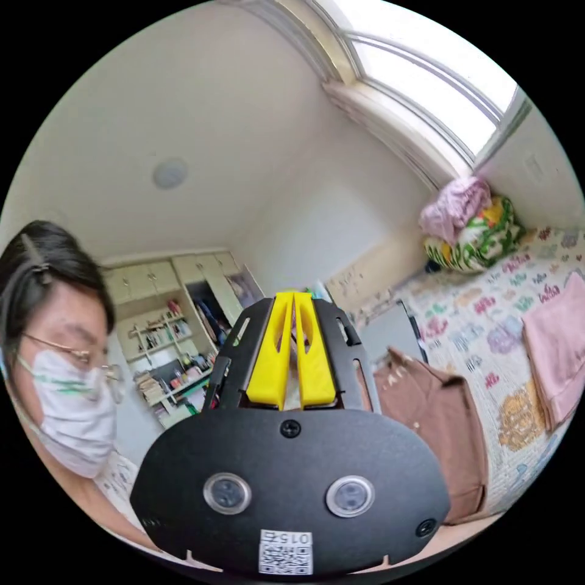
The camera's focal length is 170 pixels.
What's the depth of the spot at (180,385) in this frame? Depth: 2.00 meters.
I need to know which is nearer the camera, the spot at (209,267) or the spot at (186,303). The spot at (186,303) is closer to the camera.
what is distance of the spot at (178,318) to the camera 2.81 meters from the camera.
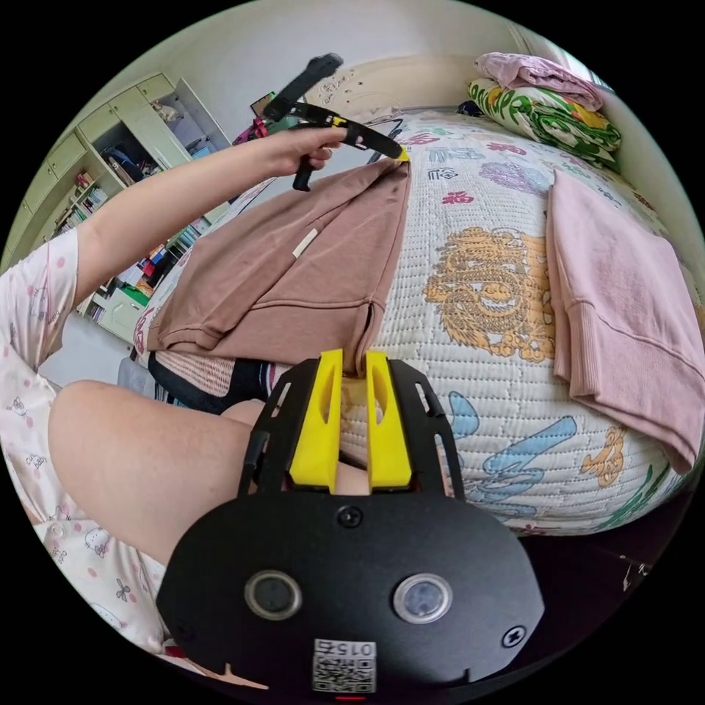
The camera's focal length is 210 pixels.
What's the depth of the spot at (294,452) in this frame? Depth: 0.07 meters.
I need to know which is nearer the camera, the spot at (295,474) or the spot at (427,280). The spot at (295,474) is closer to the camera.
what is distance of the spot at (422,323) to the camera 0.18 meters from the camera.
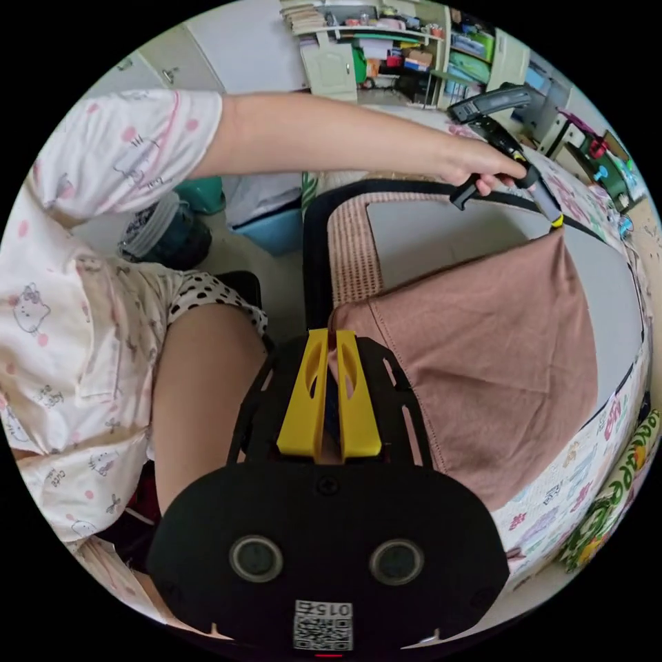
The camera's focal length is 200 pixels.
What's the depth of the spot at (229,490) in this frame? Depth: 0.04 meters.
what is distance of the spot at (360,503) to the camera 0.04 meters from the camera.
